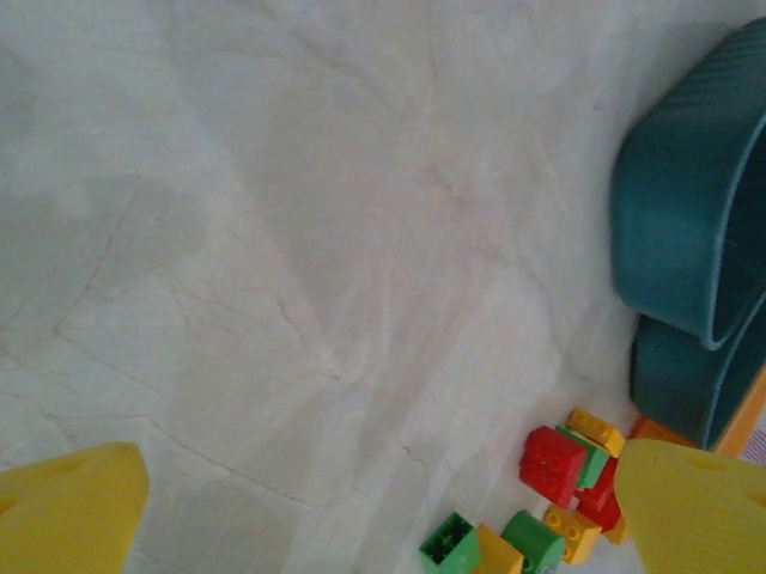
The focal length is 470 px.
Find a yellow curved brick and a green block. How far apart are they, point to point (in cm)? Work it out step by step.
Yellow curved brick: pixel (581, 532), depth ≈ 36.1 cm
Green block: pixel (450, 550), depth ≈ 26.7 cm
Gap in the image plane ≈ 12.3 cm
Depth gap = 36.1 - 26.7 = 9.4 cm
Total distance = √(gap in the image plane² + depth gap²) = √(12.3² + 9.4²) = 15.5 cm
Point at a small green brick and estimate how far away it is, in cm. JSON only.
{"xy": [596, 457], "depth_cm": 32.4}
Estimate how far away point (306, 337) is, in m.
0.171
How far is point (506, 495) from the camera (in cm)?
32.2
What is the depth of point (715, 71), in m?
0.287
